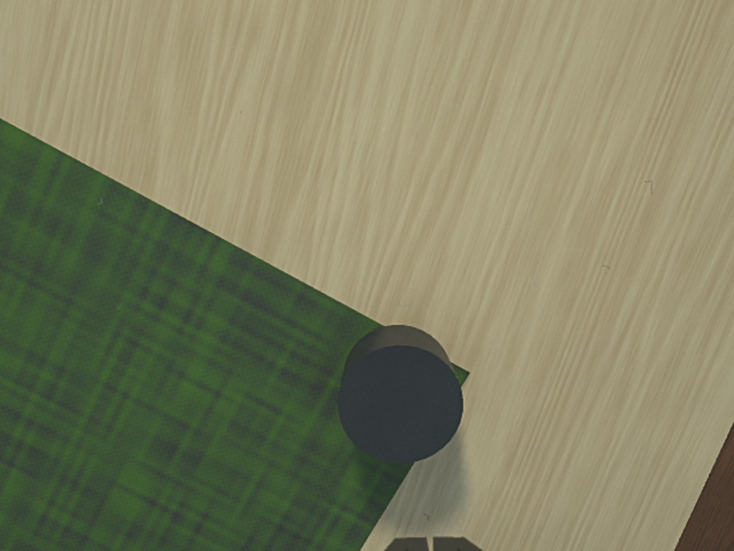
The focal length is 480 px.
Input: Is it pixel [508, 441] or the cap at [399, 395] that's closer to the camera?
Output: cap at [399, 395]
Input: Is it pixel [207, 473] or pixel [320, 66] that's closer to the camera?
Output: pixel [320, 66]
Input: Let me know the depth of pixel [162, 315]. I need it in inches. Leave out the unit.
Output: 7.9
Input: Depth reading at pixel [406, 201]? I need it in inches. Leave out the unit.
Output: 7.5
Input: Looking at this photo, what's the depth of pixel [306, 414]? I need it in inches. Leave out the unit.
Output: 8.1
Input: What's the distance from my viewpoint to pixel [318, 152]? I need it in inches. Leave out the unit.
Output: 7.4
